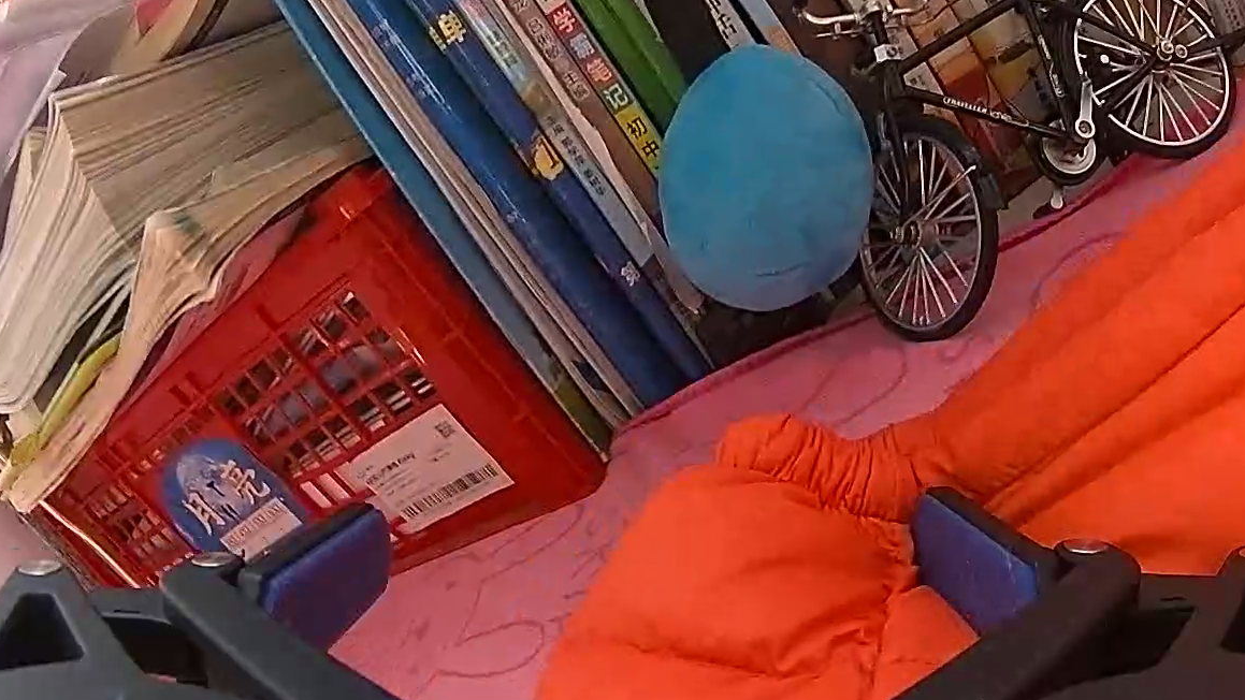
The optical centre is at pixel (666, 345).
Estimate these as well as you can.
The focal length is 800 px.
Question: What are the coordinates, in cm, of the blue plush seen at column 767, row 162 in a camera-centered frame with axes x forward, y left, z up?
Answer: 21.5, -3.1, 4.2

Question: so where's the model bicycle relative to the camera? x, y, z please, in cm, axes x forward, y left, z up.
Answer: 21.0, -15.1, 7.5

